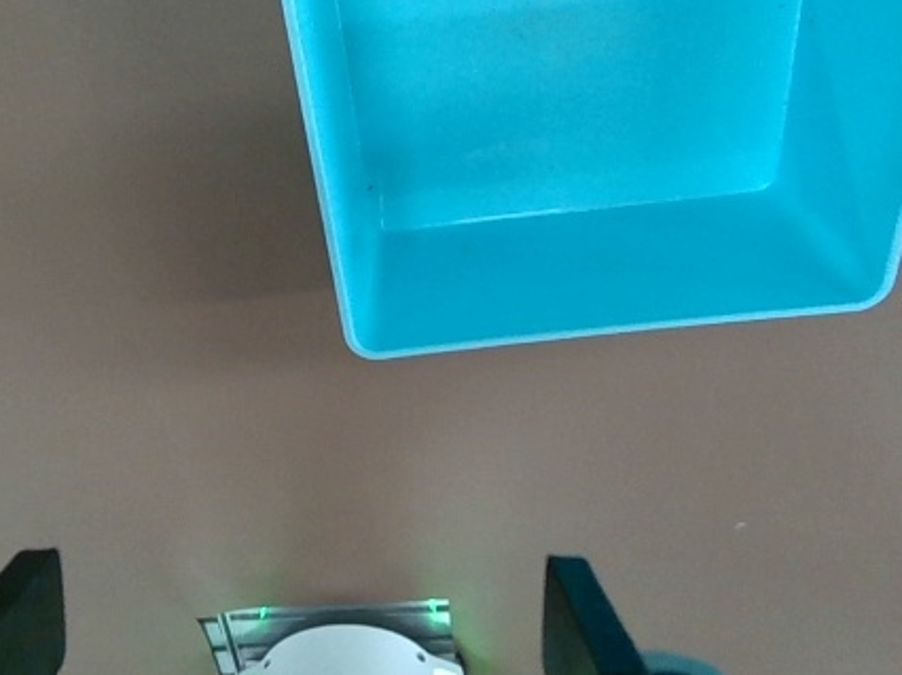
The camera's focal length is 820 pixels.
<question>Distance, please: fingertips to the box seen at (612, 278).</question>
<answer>272 millimeters</answer>
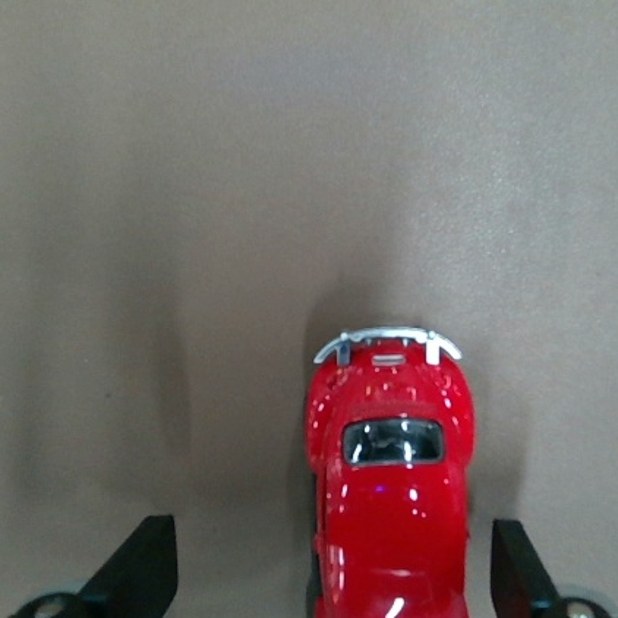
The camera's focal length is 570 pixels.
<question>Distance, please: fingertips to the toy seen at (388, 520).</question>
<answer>36 millimeters</answer>
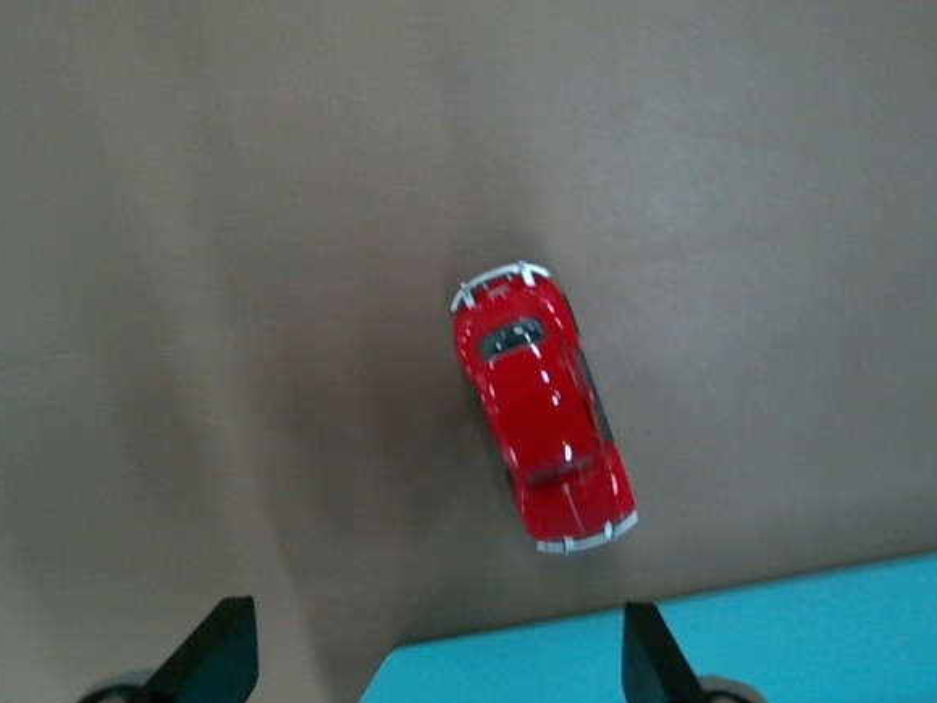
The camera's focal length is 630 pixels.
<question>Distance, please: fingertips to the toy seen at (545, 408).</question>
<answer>84 millimeters</answer>
